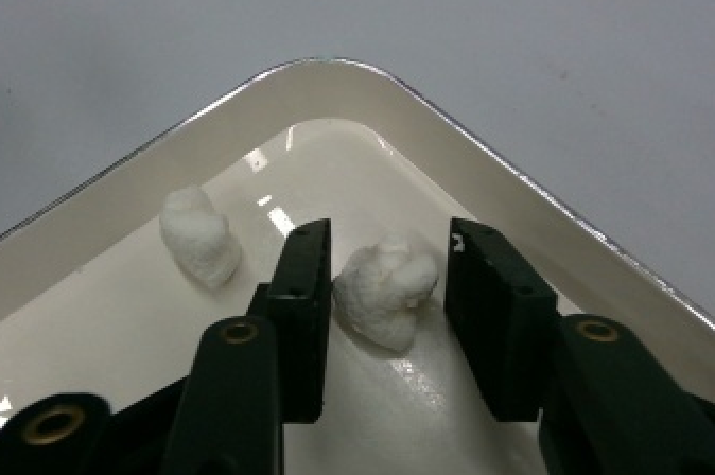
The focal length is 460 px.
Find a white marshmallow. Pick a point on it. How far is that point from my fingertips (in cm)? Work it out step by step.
Where the fingertips would meet: at (387, 253), depth ≈ 11.2 cm
White marshmallow: at (200, 242), depth ≈ 10.4 cm
Ahead = object depth − fingertip depth = 10.4 − 11.2 = -0.8 cm
Right of the fingertips ≈ -4.3 cm
Down from the fingertips ≈ -0.3 cm
Distance = √(ahead² + right² + down²) = √((-0.8)² + (-4.3)² + (-0.3)²) = 4.4 cm
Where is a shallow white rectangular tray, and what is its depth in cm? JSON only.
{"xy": [66, 312], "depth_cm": 12.0}
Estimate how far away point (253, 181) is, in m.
0.14
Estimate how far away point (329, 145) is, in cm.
13.9
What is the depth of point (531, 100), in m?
0.14
